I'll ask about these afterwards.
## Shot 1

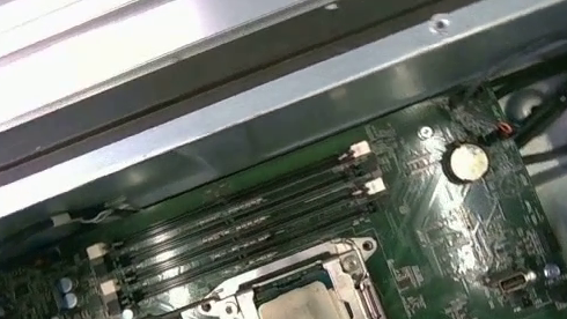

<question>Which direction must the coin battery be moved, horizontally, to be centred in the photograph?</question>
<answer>left</answer>
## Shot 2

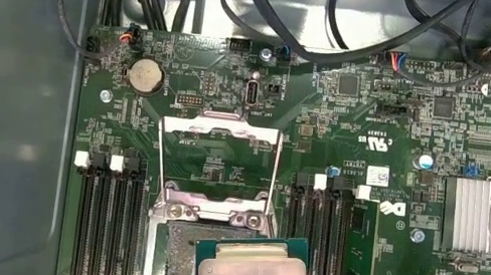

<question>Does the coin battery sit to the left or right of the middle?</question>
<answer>left</answer>
